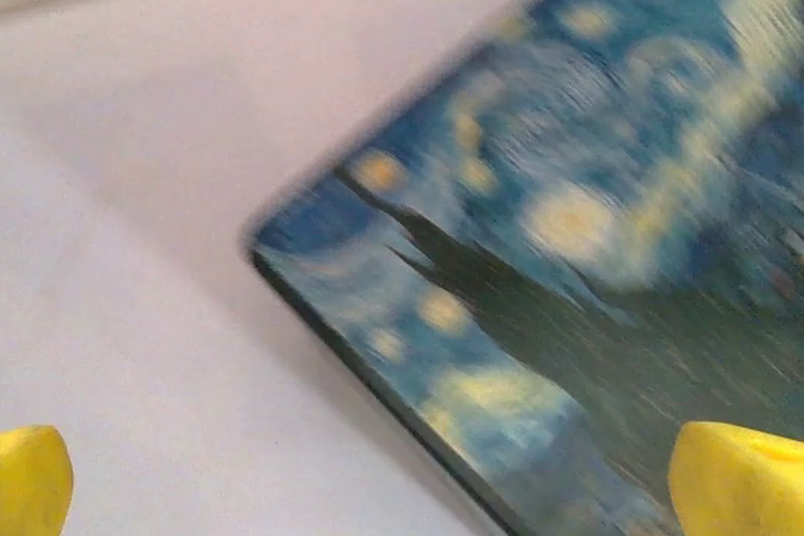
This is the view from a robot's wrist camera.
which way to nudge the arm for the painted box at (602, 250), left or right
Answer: right
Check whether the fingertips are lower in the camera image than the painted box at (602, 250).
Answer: yes
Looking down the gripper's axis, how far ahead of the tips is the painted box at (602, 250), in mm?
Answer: 103 millimetres
